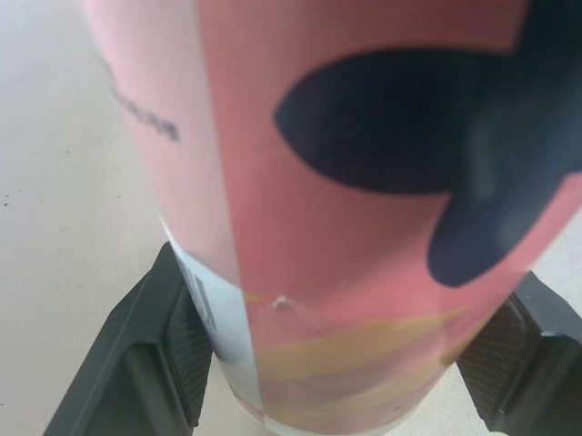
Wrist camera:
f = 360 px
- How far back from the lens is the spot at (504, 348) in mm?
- 64 millimeters
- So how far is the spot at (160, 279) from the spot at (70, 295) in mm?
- 63 millimeters
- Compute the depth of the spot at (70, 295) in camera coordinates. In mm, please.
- 108 millimeters
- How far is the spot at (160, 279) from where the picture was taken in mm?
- 65 millimeters
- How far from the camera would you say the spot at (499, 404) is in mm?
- 66 millimeters
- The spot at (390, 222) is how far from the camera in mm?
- 49 millimeters
